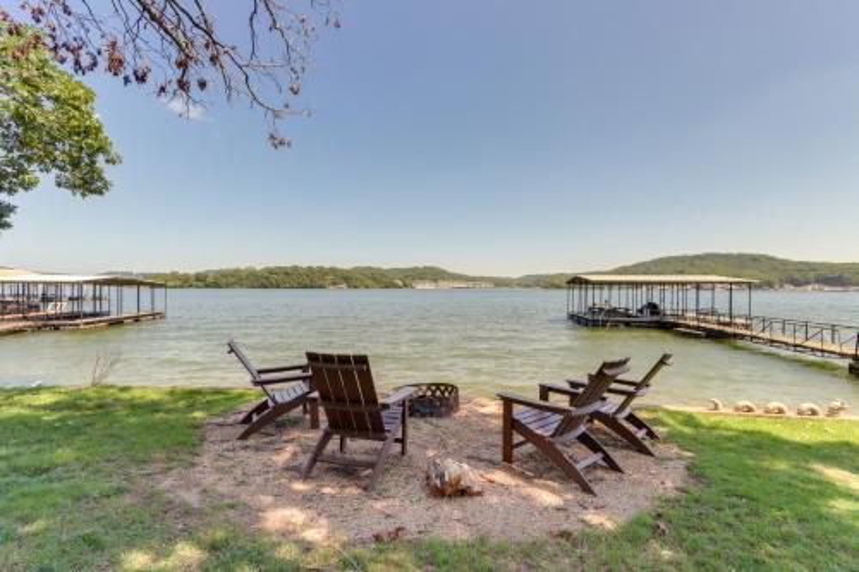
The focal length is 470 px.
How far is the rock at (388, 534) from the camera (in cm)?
277.0
